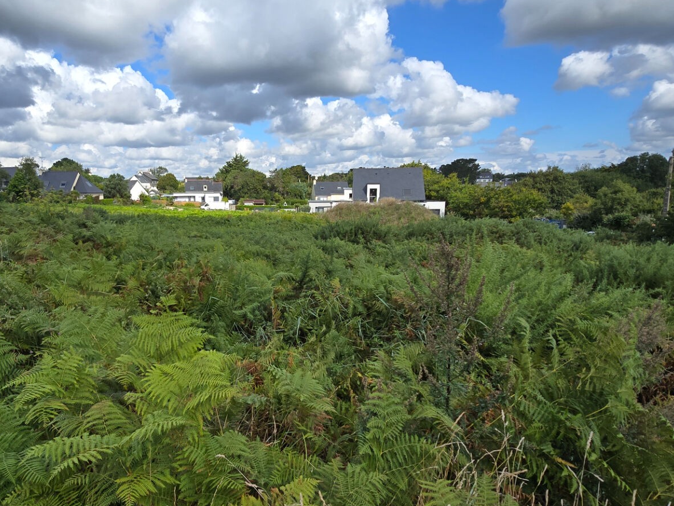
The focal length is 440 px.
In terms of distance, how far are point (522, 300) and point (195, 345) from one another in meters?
2.68

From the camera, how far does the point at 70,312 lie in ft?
10.7

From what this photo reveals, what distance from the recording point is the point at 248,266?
5692mm

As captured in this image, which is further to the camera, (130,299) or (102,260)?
(102,260)

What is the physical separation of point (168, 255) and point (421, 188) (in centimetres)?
6227

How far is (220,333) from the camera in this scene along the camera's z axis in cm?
398

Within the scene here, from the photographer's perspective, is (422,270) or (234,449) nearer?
(234,449)

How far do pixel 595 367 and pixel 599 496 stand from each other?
79 cm

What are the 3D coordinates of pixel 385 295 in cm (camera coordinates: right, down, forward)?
(46, 44, 465)

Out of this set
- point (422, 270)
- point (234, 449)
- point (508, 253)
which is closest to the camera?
point (234, 449)

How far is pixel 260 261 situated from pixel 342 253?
2018 mm

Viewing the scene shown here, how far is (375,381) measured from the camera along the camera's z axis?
2.98m

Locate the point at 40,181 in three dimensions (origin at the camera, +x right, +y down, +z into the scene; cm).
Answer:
(-3145, -764, 4317)

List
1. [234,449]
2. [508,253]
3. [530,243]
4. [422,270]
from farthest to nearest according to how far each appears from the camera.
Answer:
1. [530,243]
2. [508,253]
3. [422,270]
4. [234,449]

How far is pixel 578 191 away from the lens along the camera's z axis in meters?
82.4

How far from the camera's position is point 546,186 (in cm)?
8352

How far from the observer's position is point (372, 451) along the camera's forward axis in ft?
7.48

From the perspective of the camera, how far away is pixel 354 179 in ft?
220

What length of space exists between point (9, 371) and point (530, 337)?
389cm

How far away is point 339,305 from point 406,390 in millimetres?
1927

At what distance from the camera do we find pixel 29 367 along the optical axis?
125 inches

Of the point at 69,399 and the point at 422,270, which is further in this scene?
the point at 422,270

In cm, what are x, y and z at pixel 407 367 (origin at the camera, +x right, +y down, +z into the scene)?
(43, 75, 295)
